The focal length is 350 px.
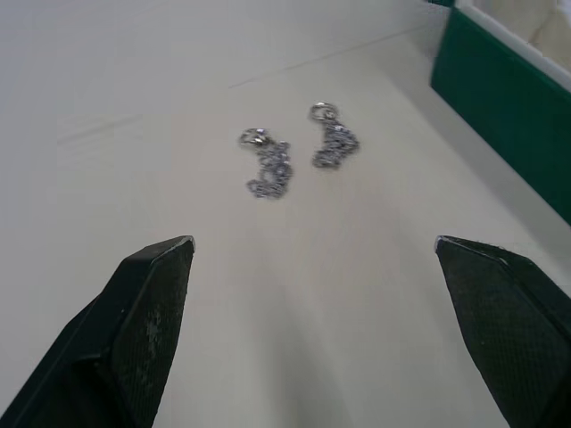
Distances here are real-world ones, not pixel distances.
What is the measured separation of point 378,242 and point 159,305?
6.27 inches

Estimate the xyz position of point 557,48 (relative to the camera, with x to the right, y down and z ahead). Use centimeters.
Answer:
(20.1, -12.2, 26.1)

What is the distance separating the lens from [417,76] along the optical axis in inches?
11.06

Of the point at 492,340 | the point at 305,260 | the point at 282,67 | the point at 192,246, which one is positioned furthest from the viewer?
the point at 282,67

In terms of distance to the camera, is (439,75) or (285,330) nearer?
(285,330)

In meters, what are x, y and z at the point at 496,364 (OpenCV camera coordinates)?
(0.043, 0.031, 0.072)

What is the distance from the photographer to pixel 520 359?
0.065 m

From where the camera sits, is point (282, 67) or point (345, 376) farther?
point (282, 67)

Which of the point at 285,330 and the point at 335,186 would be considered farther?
the point at 335,186

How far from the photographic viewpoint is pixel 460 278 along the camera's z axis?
0.088 meters

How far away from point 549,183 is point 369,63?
6.50 inches

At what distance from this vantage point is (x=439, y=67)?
0.249 meters

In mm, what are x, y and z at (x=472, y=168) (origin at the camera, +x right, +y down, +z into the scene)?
(121, -28, 230)

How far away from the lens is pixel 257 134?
0.862ft

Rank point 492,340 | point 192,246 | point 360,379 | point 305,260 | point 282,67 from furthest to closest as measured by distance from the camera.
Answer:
point 282,67
point 305,260
point 360,379
point 192,246
point 492,340

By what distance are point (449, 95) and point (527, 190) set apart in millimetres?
84

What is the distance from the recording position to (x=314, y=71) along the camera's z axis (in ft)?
0.989

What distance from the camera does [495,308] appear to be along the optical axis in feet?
0.240

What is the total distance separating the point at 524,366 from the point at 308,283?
0.457ft

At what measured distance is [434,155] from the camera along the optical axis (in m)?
0.241

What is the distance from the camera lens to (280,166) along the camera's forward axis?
0.248 metres

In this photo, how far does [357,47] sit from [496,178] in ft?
0.544

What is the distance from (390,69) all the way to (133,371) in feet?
0.958
